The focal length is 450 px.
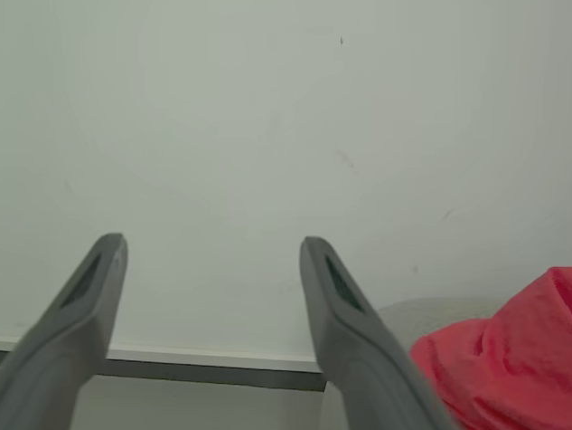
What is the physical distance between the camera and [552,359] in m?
0.29

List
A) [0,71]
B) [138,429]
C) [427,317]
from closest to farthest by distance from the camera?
[427,317] → [0,71] → [138,429]

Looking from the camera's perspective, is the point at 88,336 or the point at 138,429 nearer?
the point at 88,336

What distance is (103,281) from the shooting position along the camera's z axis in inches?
3.40

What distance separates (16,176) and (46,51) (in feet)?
0.68

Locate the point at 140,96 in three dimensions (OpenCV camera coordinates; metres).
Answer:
(-0.213, -0.174, 0.628)

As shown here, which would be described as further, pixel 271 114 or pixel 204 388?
pixel 204 388

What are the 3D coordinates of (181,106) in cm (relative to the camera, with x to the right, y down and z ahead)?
(-15.4, -15.9, 63.7)

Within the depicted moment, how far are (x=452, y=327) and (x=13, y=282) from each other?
0.71 meters

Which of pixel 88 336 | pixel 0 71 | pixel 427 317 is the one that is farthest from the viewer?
pixel 0 71

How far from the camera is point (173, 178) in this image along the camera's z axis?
676mm

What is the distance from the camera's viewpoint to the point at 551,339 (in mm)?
298

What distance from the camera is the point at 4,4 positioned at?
0.57 metres

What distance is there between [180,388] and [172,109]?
1.659ft

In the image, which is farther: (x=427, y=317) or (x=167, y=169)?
(x=167, y=169)

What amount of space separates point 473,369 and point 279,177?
1.399 ft

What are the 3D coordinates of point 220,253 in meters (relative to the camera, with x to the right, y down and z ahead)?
(-0.110, 0.063, 0.726)

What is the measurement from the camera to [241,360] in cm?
79.6

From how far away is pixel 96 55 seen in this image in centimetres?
60.5

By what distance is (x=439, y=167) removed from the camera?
686 millimetres

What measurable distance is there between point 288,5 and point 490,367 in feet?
1.61

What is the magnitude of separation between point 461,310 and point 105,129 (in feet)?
1.74

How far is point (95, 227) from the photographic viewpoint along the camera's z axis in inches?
27.53
